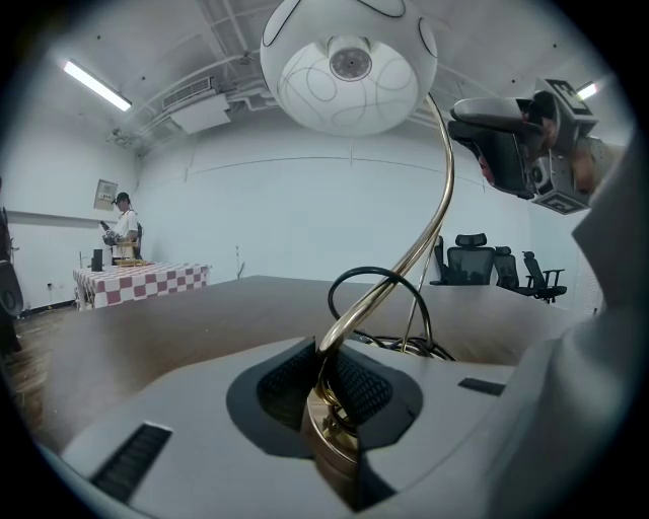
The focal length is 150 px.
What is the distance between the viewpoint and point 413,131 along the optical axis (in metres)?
1.669

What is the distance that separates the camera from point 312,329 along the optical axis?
25.2cm

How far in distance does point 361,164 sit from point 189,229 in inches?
101.11

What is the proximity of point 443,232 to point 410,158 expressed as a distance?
3.627 ft

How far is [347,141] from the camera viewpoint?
5.593 feet

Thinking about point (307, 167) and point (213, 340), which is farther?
point (307, 167)

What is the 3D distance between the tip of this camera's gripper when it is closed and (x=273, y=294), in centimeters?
38.9

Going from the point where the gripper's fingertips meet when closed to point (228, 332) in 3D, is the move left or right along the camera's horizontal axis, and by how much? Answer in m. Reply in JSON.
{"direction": "left", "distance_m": 0.167}

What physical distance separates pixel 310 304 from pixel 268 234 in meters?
1.601

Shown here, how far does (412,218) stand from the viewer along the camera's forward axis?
5.711 ft

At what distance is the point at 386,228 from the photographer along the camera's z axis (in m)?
1.756

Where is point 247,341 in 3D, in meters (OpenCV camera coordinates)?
(-0.115, 0.126, 0.205)

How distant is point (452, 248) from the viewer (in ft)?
4.497

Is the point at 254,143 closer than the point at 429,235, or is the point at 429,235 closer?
the point at 429,235

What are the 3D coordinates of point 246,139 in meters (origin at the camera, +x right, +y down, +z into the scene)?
(-1.088, -1.718, 1.724)

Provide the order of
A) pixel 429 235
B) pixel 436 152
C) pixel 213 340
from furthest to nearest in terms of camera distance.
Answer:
pixel 436 152, pixel 213 340, pixel 429 235

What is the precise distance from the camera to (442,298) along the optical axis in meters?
0.388

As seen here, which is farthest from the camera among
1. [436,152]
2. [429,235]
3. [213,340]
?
[436,152]

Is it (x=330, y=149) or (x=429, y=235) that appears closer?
(x=429, y=235)

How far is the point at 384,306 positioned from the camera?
14.16 inches

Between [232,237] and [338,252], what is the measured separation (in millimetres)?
1360

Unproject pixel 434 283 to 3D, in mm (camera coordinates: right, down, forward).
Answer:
(968, 211, 1150)

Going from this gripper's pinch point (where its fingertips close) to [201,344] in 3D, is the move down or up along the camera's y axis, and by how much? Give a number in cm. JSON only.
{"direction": "down", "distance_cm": 7.5}

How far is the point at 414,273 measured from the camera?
1.761 meters

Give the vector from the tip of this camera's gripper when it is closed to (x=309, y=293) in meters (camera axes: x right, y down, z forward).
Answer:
(-0.050, 0.057, 0.371)

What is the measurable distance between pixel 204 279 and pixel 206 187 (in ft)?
4.977

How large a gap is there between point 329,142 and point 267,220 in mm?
1300
